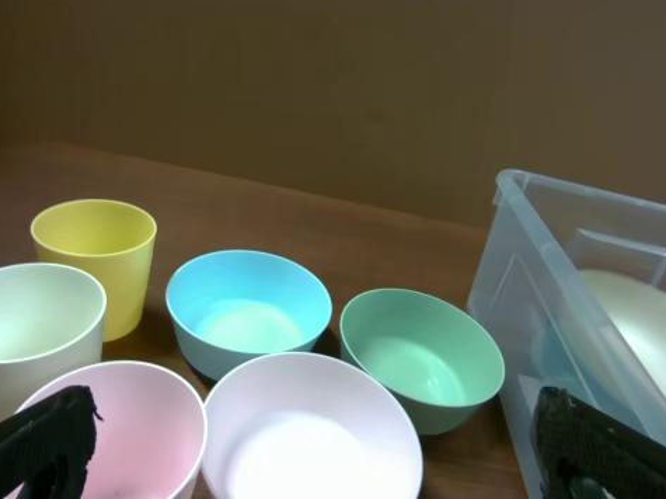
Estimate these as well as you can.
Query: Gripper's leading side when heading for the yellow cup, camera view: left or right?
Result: left
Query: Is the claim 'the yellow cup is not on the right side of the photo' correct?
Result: yes
